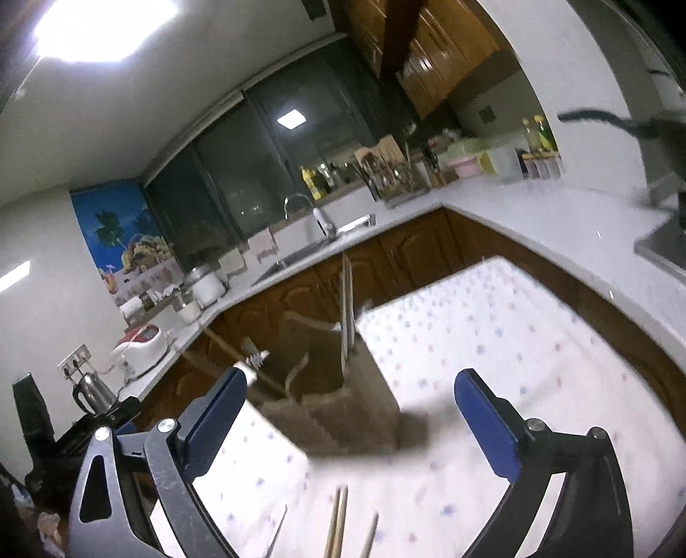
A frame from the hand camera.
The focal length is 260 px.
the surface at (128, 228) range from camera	1.61 meters
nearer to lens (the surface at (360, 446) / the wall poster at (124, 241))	the surface at (360, 446)
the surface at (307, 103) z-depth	1.61 meters
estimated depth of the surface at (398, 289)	1.37 meters
